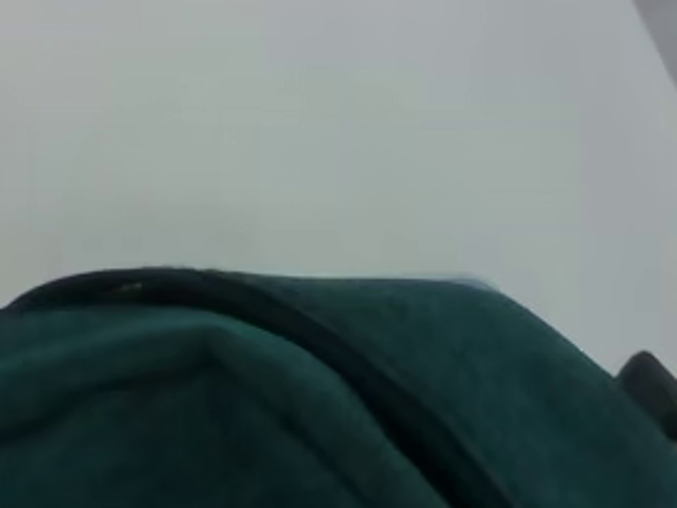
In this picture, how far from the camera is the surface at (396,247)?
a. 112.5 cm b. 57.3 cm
b
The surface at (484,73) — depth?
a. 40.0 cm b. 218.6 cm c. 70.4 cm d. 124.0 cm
c
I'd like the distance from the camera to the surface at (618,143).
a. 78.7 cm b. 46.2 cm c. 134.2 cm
a
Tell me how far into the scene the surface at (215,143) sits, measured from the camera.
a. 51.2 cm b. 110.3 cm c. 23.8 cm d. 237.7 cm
a
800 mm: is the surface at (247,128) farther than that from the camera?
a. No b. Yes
a
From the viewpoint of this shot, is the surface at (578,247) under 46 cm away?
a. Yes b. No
b
